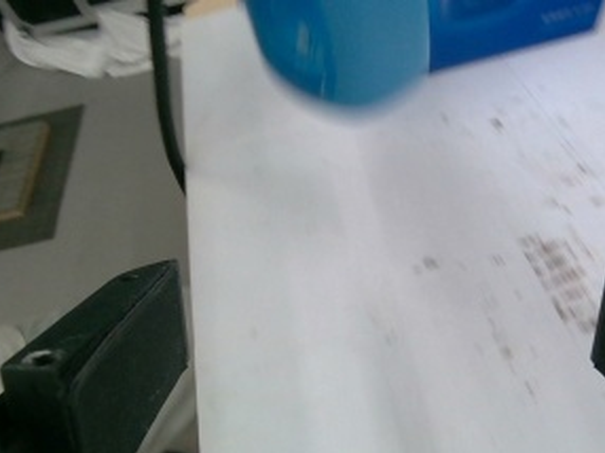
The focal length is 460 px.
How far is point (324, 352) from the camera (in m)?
0.28
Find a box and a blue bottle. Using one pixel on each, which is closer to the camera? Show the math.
Box: pixel (483, 28), depth ≈ 39.0 cm
Blue bottle: pixel (345, 47), depth ≈ 12.1 cm
Compare the depths: 12.1 < 39.0
Answer: blue bottle
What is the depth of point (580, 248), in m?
0.30
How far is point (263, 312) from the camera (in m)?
0.30
